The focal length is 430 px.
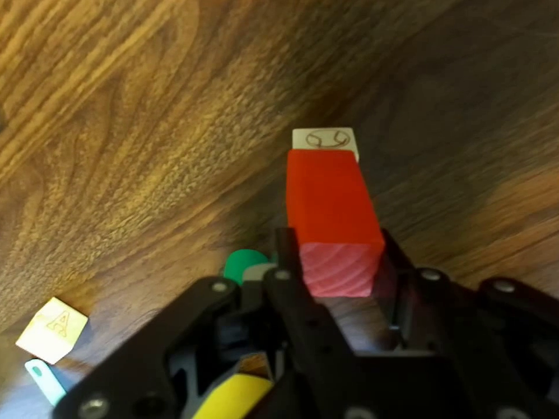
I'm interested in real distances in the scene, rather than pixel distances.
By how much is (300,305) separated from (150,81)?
152 millimetres

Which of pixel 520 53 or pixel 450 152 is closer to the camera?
pixel 520 53

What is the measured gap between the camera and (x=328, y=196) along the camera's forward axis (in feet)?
0.548

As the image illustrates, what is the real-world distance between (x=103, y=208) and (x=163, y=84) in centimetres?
9.1

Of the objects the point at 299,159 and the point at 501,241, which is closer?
the point at 299,159

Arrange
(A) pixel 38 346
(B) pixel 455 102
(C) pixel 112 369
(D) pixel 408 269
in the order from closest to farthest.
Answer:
1. (C) pixel 112 369
2. (D) pixel 408 269
3. (B) pixel 455 102
4. (A) pixel 38 346

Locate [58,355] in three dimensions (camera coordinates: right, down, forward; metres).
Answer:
(-0.157, 0.104, 0.295)

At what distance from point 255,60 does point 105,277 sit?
183 millimetres

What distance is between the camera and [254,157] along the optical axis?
232 millimetres

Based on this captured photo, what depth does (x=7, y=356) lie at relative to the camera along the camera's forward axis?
0.349 meters

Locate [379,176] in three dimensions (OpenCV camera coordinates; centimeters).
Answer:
(5.4, -1.8, 23.7)

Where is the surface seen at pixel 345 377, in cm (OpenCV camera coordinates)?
(1.2, 3.1, 7.9)

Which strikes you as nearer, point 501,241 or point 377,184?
point 377,184

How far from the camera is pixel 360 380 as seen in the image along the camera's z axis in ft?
0.255

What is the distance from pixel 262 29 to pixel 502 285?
143 millimetres

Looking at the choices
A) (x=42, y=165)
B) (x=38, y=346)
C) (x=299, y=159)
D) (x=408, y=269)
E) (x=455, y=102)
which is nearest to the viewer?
(x=408, y=269)

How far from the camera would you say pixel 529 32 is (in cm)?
19.3

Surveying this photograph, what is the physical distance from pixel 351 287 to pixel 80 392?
0.335 feet

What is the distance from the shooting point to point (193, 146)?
0.751 ft

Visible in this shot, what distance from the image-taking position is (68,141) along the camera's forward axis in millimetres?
229

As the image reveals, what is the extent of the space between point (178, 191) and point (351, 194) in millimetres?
117

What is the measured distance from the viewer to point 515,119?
0.216 m

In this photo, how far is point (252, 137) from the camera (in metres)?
0.225
